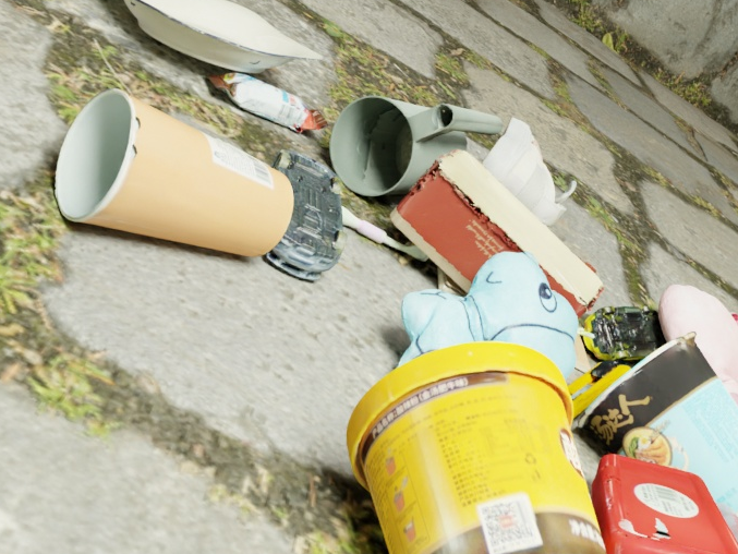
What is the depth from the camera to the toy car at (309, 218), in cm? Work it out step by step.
Opposite edges: (313, 159), (299, 279)
Actual span parallel to the image plane ≈ 8.5 cm
Span in the image = sqrt((313 - 299)^2 + (279 - 159)^2) = 121 px
Focal length ≈ 1000 px
Depth = focal length * actual span / span in the image = 1000 * 8.5 / 121 = 70.2 cm
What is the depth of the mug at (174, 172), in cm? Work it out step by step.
Opposite edges: (60, 148), (294, 196)
Actual span parallel to the image plane ≈ 14.4 cm
Span in the image = sqrt((294 - 60)^2 + (196 - 148)^2) = 239 px
Depth = focal length * actual span / span in the image = 1000 * 14.4 / 239 = 60.3 cm
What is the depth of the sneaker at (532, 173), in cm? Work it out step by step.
Opposite edges: (494, 144), (565, 211)
Actual span parallel to the image plane ≈ 9.3 cm
Span in the image = sqrt((565 - 494)^2 + (211 - 144)^2) = 98 px
Depth = focal length * actual span / span in the image = 1000 * 9.3 / 98 = 94.9 cm
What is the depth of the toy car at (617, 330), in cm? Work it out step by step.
Opposite edges: (579, 333), (662, 333)
Actual span parallel to the image plane ≈ 7.4 cm
Span in the image = 662 - 579 = 83 px
Depth = focal length * actual span / span in the image = 1000 * 7.4 / 83 = 89.2 cm
